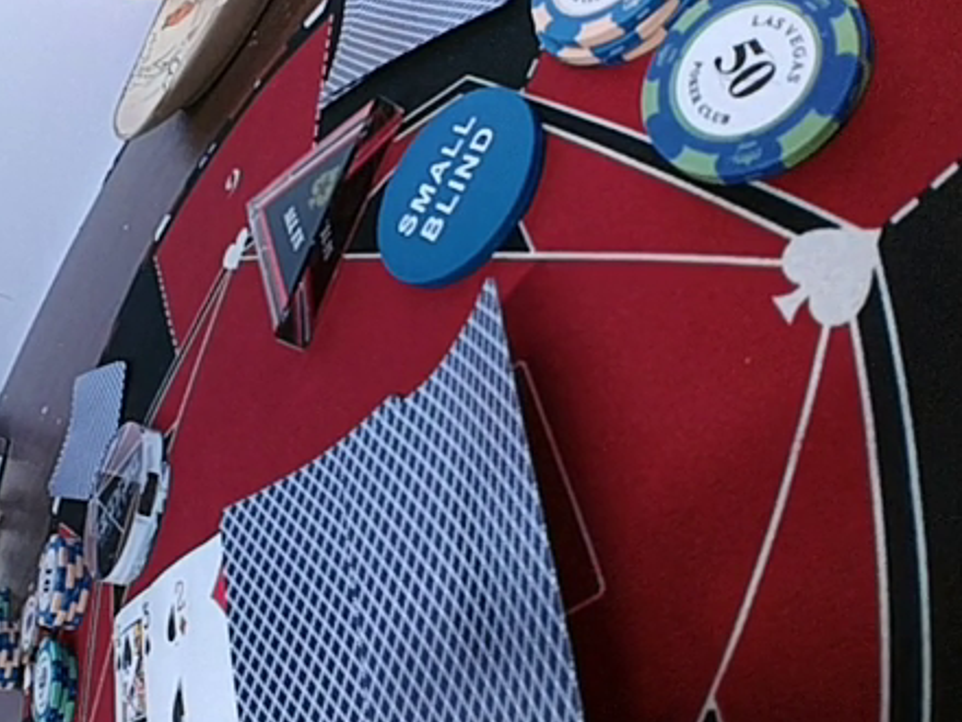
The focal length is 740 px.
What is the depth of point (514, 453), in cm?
11.8
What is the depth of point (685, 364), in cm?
10.4
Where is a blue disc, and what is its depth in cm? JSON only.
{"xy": [464, 182], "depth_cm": 15.3}
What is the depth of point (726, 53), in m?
0.10
